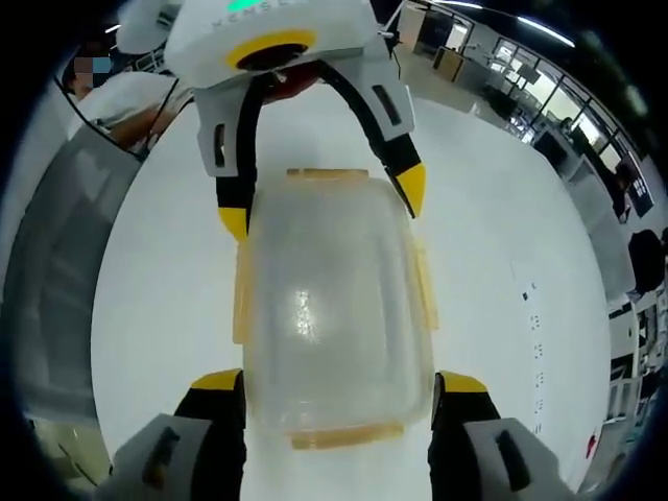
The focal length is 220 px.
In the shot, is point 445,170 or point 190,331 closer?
point 190,331

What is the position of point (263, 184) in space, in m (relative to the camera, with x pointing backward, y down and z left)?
(-0.238, -0.097, 0.085)

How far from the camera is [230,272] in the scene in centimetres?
19.4

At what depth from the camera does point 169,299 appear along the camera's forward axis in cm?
17.5

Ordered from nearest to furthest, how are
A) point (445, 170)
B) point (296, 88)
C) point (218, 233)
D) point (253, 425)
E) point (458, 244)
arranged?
point (296, 88) < point (253, 425) < point (218, 233) < point (458, 244) < point (445, 170)

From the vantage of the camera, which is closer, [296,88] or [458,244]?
[296,88]

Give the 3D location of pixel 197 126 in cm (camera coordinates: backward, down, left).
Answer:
(-28.6, -25.7, 25.5)

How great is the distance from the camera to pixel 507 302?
0.692 feet

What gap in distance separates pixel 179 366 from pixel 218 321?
0.065m

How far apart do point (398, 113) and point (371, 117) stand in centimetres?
1.6

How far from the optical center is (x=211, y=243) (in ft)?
0.666

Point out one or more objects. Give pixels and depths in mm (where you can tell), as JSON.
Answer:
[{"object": "container", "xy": [329, 303]}, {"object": "white table", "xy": [501, 230], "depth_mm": 254}, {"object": "latches", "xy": [423, 287]}]

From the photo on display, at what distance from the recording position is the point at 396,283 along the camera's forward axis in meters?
0.170

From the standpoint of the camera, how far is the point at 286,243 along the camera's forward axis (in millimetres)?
175

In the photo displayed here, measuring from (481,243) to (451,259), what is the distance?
64 mm

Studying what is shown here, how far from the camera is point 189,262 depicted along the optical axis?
0.193 meters

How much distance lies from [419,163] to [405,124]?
0.094ft

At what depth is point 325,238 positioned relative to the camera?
18.1 cm
